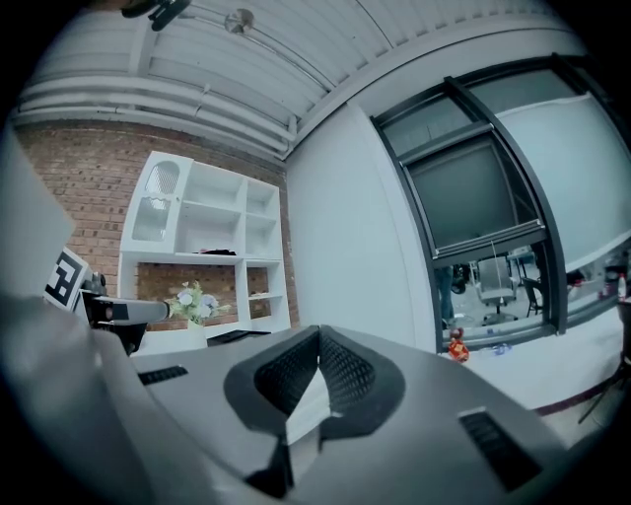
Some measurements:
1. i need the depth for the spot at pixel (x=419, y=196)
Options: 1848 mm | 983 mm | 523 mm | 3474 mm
983 mm
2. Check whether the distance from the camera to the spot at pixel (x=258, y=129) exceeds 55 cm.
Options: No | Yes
Yes
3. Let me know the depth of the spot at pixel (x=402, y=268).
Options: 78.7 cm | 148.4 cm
78.7 cm
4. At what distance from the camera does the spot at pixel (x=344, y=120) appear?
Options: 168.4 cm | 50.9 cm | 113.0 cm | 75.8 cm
113.0 cm
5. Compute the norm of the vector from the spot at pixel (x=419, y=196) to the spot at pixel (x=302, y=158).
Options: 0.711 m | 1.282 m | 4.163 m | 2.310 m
1.282 m
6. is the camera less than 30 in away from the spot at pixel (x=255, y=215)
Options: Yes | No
No
